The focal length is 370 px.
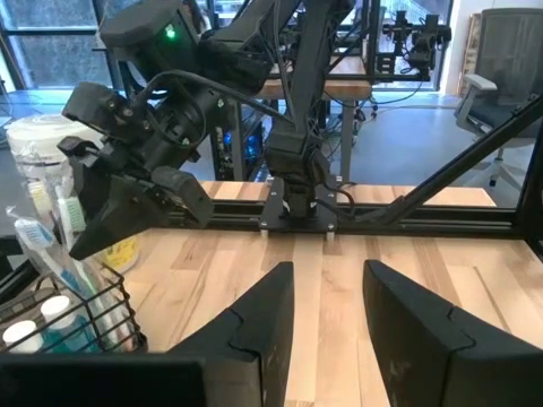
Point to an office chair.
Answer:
(489, 91)

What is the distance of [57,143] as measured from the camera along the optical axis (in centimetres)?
43.1

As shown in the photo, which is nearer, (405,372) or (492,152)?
(405,372)

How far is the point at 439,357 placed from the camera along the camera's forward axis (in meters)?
0.06

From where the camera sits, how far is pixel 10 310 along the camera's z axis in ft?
1.17

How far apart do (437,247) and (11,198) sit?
9.582ft

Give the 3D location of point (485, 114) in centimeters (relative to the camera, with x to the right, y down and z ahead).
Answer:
(129.0, -53.5, 210.9)

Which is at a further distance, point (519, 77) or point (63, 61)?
point (63, 61)

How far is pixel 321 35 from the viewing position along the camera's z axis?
0.52 m

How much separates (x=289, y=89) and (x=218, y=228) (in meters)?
0.26

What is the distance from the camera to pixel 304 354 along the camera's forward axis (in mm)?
391

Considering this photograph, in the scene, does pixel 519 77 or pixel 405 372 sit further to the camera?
pixel 519 77

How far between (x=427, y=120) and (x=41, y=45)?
4569 millimetres

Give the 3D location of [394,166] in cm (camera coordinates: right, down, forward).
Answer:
(93.7, -28.0, 273.8)

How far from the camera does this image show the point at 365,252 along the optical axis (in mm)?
544

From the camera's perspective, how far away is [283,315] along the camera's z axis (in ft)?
0.25

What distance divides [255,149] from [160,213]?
6.983ft

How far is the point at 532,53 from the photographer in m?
2.26
